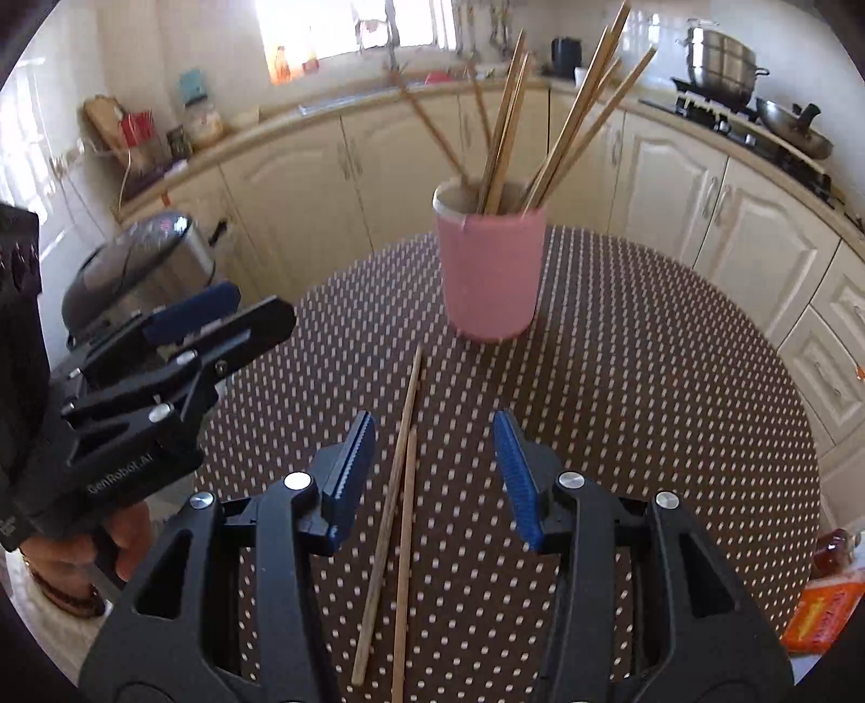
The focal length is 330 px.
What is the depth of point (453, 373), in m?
0.252
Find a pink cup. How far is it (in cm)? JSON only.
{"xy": [491, 254], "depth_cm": 20.8}
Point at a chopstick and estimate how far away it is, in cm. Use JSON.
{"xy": [371, 609], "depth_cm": 14.1}
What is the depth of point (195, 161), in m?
0.796
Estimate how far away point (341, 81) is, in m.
1.199
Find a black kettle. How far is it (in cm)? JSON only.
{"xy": [563, 64], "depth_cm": 116.0}
